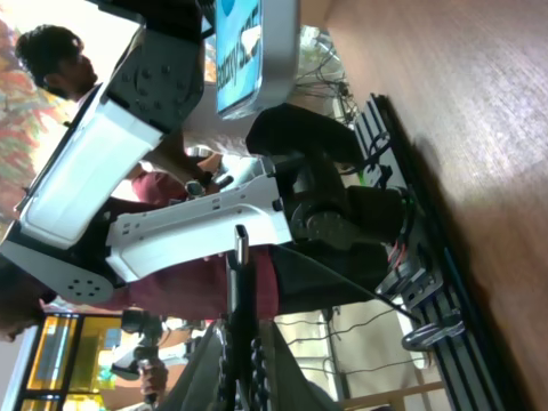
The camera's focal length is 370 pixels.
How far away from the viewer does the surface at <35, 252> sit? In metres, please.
roughly 0.34 metres
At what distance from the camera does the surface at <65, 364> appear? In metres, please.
roughly 3.44 metres
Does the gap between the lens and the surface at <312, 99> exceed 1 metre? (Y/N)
Y
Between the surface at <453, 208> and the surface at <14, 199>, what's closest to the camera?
the surface at <453, 208>
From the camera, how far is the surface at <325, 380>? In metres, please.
roughly 2.12 metres
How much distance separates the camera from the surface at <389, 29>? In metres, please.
roughly 0.54 metres
